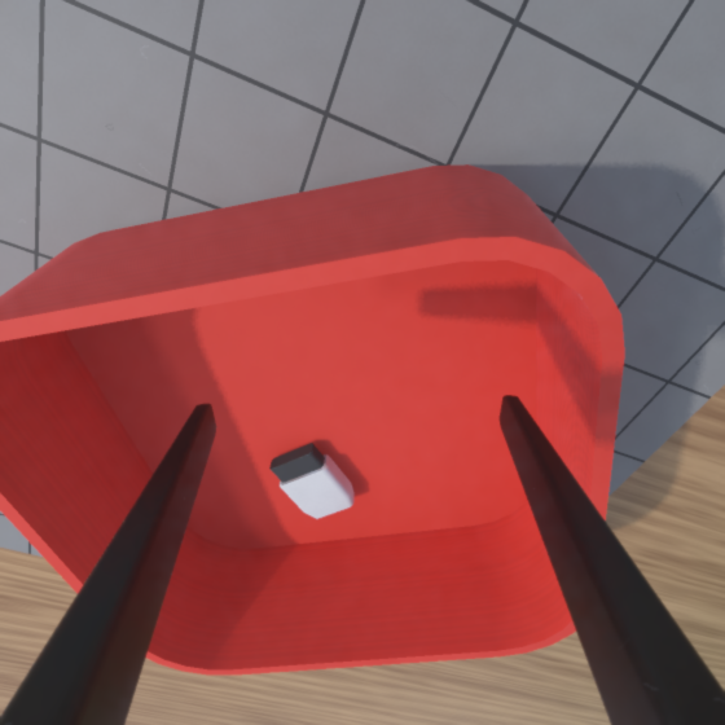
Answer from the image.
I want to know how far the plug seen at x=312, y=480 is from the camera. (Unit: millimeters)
The plug seen at x=312, y=480 sits 201 millimeters from the camera.
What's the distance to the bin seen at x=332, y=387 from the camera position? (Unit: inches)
The bin seen at x=332, y=387 lies at roughly 7.3 inches from the camera.
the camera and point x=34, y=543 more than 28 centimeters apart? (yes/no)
No
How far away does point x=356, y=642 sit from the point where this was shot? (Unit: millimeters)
From the lens, point x=356, y=642 is about 196 millimeters away.
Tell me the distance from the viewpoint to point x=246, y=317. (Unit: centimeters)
Point x=246, y=317 has a depth from the camera of 17.0 centimeters.
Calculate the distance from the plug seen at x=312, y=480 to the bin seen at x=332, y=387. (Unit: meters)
The bin seen at x=332, y=387 lies at a distance from the plug seen at x=312, y=480 of about 0.042 meters.
